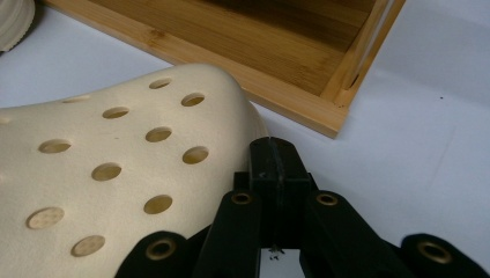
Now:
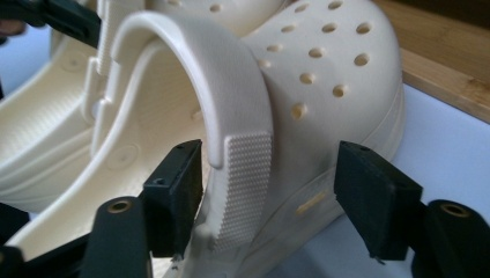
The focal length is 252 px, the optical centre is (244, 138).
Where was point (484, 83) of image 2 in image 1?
[161, 32]
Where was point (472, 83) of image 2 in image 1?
[152, 33]
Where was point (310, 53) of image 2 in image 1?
out of view
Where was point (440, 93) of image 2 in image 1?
[136, 43]
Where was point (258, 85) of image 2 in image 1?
out of view
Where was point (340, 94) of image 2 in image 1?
out of view
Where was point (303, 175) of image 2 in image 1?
out of view
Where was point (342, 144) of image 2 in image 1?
out of view
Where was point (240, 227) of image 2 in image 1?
out of view
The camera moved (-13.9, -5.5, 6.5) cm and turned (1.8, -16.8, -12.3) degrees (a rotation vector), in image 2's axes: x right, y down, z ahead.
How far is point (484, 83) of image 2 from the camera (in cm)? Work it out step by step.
Match in image 1: (161, 32)
Lens distortion: small
With the camera's turn undone = (161, 32) rotated by (-1.8, 16.8, 12.3) degrees = (260, 38)
Parallax in x = 260 - 484 = -224 px
Pixels from centre = 260 - 244 = 16 px
Depth = (focal length * move right - pixels from centre * move ahead) / parallax = (252 * (-13.9) - 16 * 6.5) / (-224) = (-3502.8 - 104) / (-224) = -3606.8 / (-224) = 16.1 cm
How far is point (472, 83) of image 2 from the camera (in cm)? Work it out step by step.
Match in image 1: (152, 33)
Lens distortion: small
With the camera's turn undone = (152, 33) rotated by (-1.8, 16.8, 12.3) degrees = (251, 38)
Parallax in x = 251 - 472 = -221 px
Pixels from centre = 251 - 244 = 7 px
Depth = (focal length * move right - pixels from centre * move ahead) / parallax = (252 * (-13.9) - 7 * 6.5) / (-221) = (-3502.8 - 45.5) / (-221) = -3548.3 / (-221) = 16.1 cm
